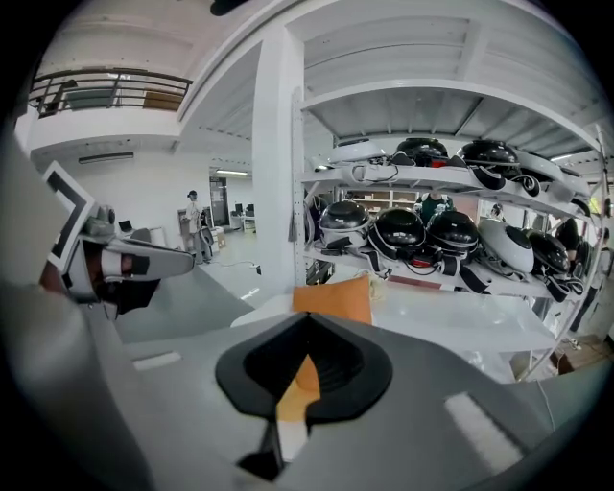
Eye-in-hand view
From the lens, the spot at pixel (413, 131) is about 75.7 cm away.
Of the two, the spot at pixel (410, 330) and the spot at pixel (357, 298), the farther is the spot at pixel (410, 330).
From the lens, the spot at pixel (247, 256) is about 346.9 cm away.
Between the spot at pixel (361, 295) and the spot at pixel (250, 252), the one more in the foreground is the spot at pixel (361, 295).
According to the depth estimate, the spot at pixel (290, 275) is 90.9 cm from the camera.
